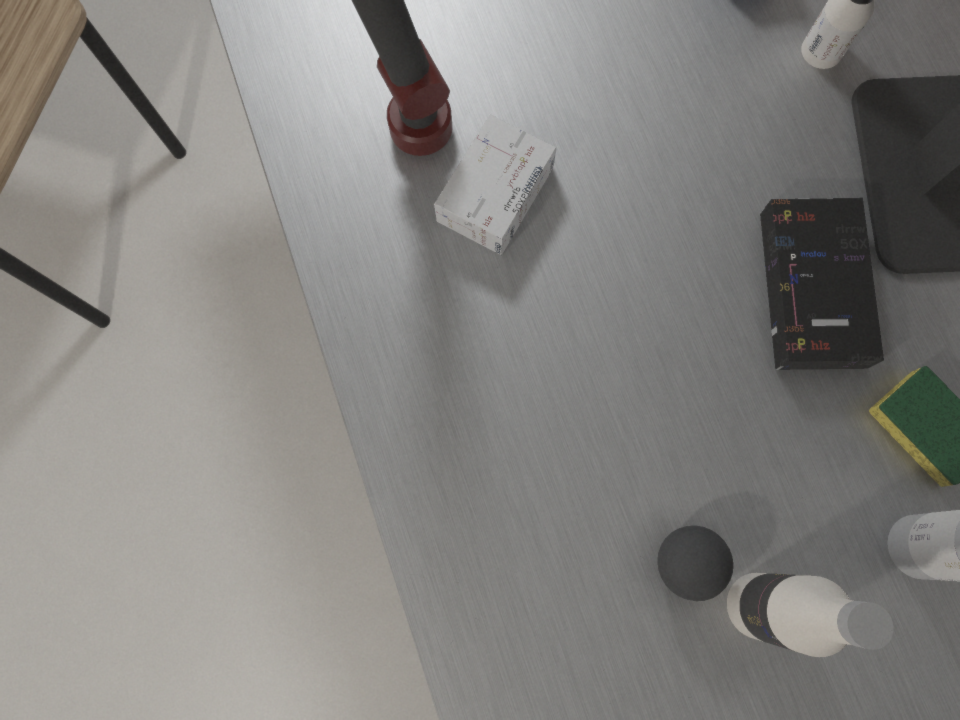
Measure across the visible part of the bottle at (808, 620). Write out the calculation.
True size ≈ 5.8 cm
Opposite edges: (799, 651), (821, 577)
Size in pixels = √((821 − 799)² + (651 − 577)²) = 77 px
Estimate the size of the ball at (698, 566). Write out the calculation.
True size ≈ 6.4 cm
Opposite edges: (667, 536), (722, 590)
Size in pixels = √((722 − 667)² + (590 − 536)²) = 77 px
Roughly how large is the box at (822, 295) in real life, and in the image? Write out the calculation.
True size ≈ 17.3 cm
Opposite edges: (813, 198), (829, 368)
Size in pixels = √((829 − 813)² + (368 − 198)²) = 171 px
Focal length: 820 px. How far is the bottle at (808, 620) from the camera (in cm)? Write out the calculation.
Distance from the camera = focal length × true size / size in pixels = 820 × 5.8 / 77 = 61.8 cm
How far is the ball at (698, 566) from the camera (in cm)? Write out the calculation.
Distance from the camera = focal length × true size / size in pixels = 820 × 6.4 / 77 = 68.2 cm
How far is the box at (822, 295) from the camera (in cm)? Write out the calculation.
Distance from the camera = focal length × true size / size in pixels = 820 × 17.3 / 171 = 83.0 cm
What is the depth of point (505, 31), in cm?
91.2
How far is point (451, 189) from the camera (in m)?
0.819
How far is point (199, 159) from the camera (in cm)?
168.6
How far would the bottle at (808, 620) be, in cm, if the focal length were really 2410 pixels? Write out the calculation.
Distance from the camera = focal length × true size / size in pixels = 2410 × 5.8 / 77 = 181.5 cm
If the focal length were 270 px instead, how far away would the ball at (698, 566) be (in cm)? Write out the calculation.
Distance from the camera = focal length × true size / size in pixels = 270 × 6.4 / 77 = 22.4 cm
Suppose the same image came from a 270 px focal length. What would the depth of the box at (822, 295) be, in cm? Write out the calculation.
Distance from the camera = focal length × true size / size in pixels = 270 × 17.3 / 171 = 27.3 cm
